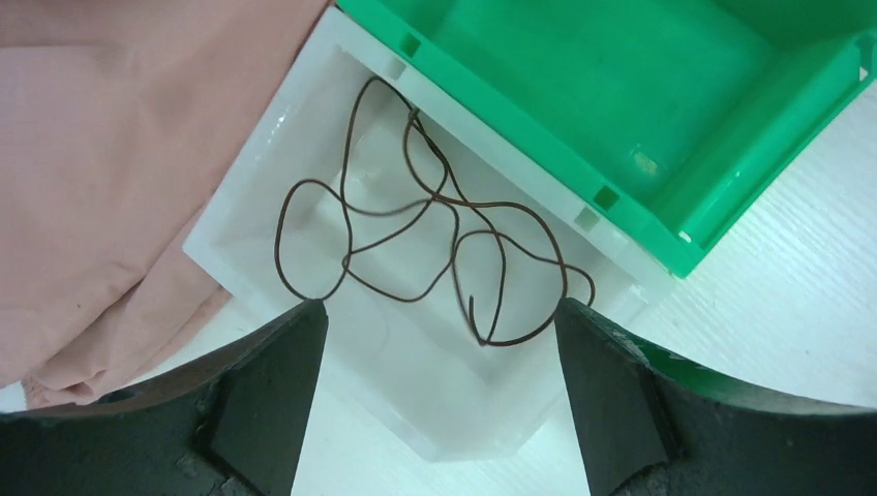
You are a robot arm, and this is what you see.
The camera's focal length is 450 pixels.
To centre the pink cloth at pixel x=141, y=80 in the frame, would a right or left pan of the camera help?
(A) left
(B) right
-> A
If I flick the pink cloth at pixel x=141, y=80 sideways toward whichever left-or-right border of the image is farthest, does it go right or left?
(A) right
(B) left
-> A
